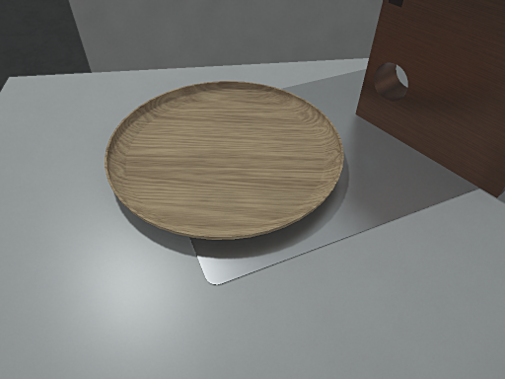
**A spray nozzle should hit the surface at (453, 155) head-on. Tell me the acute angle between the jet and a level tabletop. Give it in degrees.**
0°

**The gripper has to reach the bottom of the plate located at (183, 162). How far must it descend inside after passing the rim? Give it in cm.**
1.1 cm

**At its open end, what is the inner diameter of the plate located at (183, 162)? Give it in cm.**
20.4 cm

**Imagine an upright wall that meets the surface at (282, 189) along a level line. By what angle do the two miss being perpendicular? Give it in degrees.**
0°

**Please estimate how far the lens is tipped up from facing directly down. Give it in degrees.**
44°

